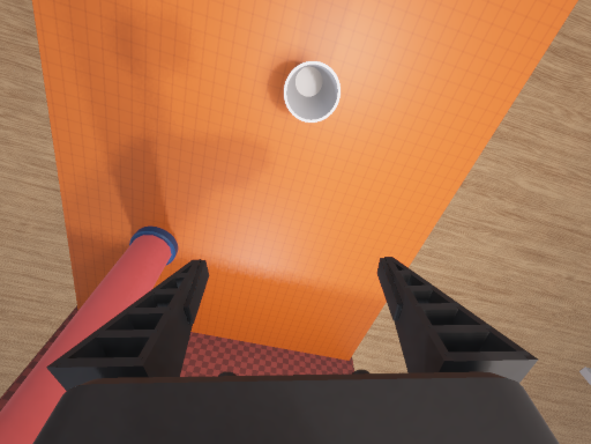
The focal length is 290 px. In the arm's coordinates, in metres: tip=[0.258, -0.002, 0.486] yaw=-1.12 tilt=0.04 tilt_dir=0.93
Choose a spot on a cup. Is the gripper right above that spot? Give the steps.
Cup: pixel (312, 91)
Where the gripper would land: (296, 105)
Error right in the picture: about 0.024 m
Error up in the picture: about 0.020 m
Picture right, in the arm's axes = (cos(yaw), sin(yaw)) = (cos(-1.12), sin(-1.12)) = (0.436, -0.900)
Picture up, in the arm's axes = (-sin(yaw), cos(yaw)) = (0.900, 0.436)
Move = error right * picture right + error up * picture up = 0.024 * (0.436, -0.900) + 0.020 * (0.900, 0.436) = (0.028, -0.013) m
Target = tip + move = (0.258, -0.002) + (0.028, -0.013) = (0.286, -0.015) m
Length of the move = sqrt(0.028^2 + (-0.013)^2) = 0.031 m
Lined up (within 0.02 m)? 0.031 >= 0.02, so no
